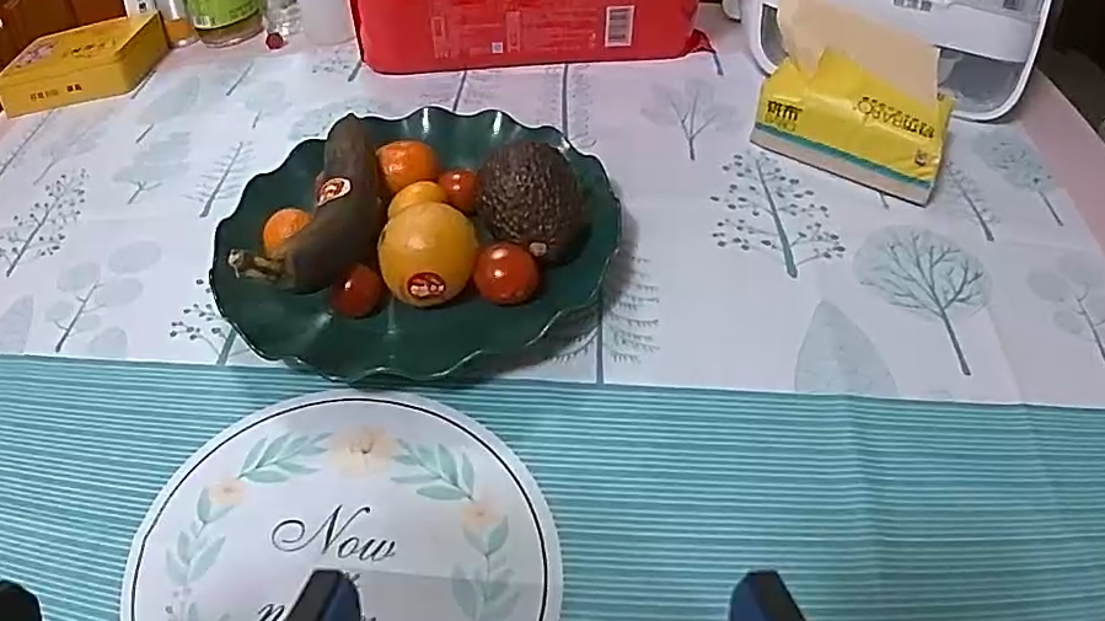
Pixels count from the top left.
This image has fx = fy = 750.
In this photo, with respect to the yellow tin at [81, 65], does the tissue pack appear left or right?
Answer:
Right.
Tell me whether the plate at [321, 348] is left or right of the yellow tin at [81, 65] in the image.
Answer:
Right.
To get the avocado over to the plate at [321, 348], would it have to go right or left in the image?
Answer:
Left.
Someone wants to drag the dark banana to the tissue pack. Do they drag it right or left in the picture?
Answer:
Right.
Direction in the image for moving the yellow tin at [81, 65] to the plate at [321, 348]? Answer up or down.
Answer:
Down.
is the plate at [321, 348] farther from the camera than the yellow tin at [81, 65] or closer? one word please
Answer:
Closer.
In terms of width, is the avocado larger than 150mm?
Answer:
No.
